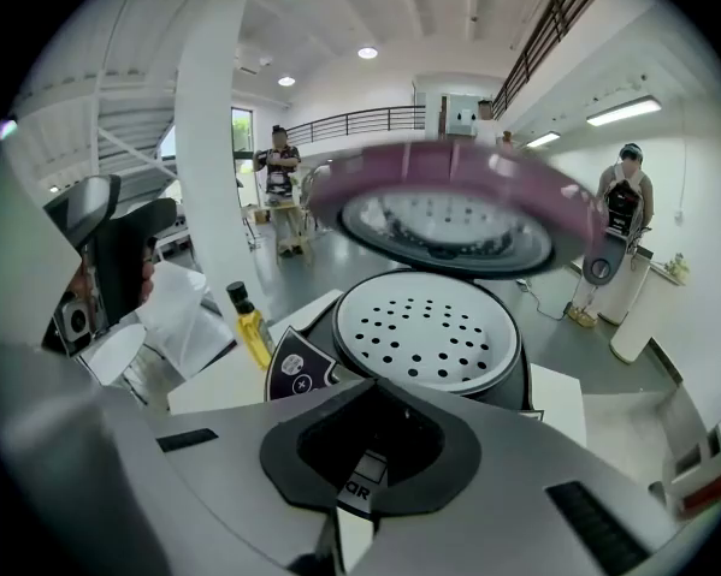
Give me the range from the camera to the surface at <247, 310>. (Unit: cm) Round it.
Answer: 31
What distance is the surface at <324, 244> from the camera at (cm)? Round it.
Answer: 307
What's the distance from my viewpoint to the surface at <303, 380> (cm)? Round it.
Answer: 12
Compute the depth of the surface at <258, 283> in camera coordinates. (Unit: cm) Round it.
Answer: 114
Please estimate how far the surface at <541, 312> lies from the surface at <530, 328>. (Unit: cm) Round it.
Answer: 34
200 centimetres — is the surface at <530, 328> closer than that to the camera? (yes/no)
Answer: yes
